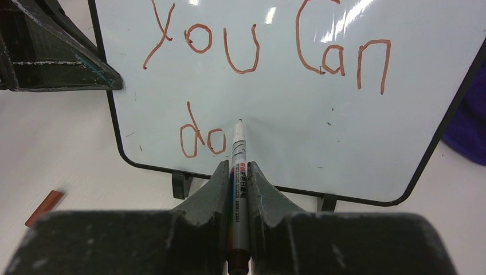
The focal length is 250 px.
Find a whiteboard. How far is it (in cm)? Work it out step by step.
Location: (340, 133)
Edge pixels: (112, 101), (451, 101)
Apparent size = 451 - 112 = 339 px
Physical size: about 29.6 cm
Depth = focal length * physical size / apparent size = 250 * 29.6 / 339 = 21.8 cm
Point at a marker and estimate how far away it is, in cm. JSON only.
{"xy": [238, 237], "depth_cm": 9.0}
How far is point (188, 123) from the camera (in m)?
0.241
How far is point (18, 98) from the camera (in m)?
0.333
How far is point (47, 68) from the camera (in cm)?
21.3
